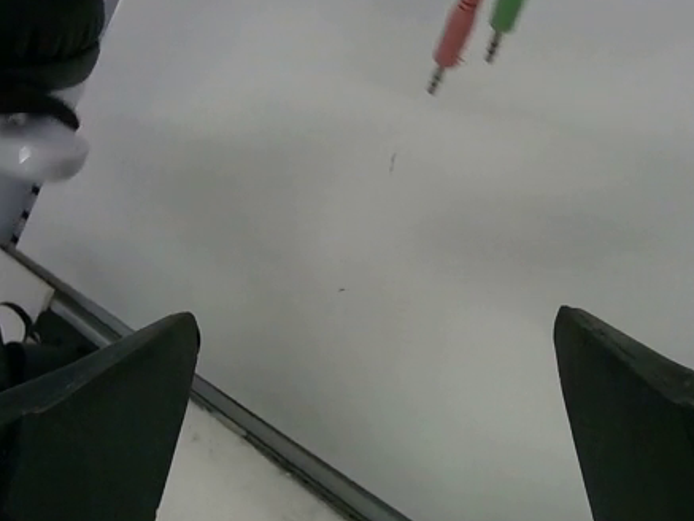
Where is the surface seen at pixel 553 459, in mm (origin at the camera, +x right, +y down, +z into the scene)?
(101, 97, 300)

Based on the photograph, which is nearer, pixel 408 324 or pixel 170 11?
pixel 408 324

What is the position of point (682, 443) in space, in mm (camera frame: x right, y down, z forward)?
(45, 25, 82)

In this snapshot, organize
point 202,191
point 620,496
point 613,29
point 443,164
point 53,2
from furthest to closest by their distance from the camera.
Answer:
point 202,191 > point 443,164 > point 613,29 > point 53,2 > point 620,496

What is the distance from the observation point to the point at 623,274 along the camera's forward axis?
0.300 meters

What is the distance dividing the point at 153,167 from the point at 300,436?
0.291 metres

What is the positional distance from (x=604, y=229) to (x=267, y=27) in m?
0.335

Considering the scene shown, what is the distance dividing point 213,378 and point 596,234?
28.2 centimetres

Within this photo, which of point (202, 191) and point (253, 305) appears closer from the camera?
point (253, 305)

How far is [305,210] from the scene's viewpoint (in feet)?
1.448

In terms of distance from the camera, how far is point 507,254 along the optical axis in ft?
1.117

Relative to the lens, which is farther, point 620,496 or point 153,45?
point 153,45

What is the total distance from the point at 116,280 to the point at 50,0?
1.487ft

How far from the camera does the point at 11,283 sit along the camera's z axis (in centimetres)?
65.4

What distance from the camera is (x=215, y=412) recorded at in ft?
1.470

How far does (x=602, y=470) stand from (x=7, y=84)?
0.137 meters

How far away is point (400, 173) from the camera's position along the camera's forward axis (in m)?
0.398

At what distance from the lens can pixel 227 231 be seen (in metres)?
0.485

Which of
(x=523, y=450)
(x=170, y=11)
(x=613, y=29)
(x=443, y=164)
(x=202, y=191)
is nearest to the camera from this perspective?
(x=523, y=450)

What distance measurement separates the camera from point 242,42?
1.749 feet

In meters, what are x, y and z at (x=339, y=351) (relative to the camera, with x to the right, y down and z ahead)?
(-0.004, 0.057, 0.395)

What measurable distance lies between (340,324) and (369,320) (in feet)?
0.071

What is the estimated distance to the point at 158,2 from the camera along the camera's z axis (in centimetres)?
63.2
